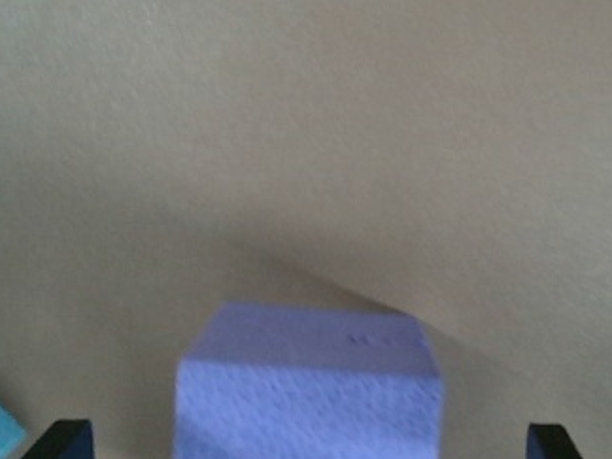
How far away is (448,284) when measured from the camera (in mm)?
224

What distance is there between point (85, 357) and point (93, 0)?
0.357 feet

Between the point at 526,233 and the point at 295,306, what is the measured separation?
0.074 meters

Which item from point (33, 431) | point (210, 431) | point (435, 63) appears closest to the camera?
point (210, 431)

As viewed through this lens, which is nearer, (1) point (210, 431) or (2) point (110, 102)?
(1) point (210, 431)

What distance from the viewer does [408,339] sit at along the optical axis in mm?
202

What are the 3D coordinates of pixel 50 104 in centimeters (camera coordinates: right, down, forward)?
(-7.7, -3.8, 22.4)

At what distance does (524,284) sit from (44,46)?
0.162 metres

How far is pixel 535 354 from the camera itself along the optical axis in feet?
0.740

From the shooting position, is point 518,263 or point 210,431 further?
point 518,263

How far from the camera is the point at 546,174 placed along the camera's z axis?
218mm

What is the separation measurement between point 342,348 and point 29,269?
0.105m

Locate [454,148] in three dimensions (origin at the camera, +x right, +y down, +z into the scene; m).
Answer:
(0.045, -0.025, 0.219)

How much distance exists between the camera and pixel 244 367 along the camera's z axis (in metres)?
0.169

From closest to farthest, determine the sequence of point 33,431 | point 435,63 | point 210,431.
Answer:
1. point 210,431
2. point 435,63
3. point 33,431

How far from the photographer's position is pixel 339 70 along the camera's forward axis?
0.714 feet

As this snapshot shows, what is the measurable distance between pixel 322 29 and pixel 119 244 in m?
0.090

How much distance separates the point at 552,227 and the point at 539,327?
0.031m

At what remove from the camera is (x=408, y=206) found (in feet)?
0.728

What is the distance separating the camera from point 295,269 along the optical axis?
8.91 inches

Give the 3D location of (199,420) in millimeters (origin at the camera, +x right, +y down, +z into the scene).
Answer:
(-24, 43, 171)

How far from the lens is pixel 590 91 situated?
0.214 metres
